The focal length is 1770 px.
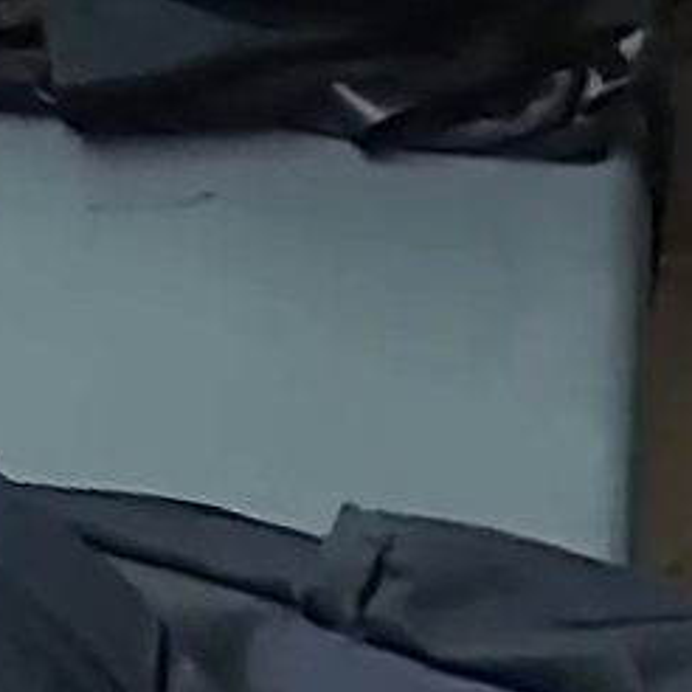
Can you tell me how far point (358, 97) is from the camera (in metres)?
0.70

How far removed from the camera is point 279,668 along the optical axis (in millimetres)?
387

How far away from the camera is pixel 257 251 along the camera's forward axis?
2.311 ft

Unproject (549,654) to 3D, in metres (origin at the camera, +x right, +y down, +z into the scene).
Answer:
(0.043, 0.065, 0.382)

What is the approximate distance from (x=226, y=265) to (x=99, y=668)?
1.263ft

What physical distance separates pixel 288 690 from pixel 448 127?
35.0 centimetres

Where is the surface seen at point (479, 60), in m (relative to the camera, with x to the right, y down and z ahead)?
(0.052, -0.113, 0.700)

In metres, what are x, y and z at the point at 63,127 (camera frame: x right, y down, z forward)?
(-0.117, -0.090, 0.724)

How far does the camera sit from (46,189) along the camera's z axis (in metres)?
0.71

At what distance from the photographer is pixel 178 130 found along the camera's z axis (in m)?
0.71

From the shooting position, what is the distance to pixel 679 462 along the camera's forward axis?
5.413 feet

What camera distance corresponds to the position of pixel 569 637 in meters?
0.39

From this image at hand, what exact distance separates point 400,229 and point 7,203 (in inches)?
6.36

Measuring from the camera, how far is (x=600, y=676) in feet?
1.25

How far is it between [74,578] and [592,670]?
112mm

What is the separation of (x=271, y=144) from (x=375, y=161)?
4.3cm

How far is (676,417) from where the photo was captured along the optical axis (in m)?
1.67

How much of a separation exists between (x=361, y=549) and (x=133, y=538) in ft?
0.19
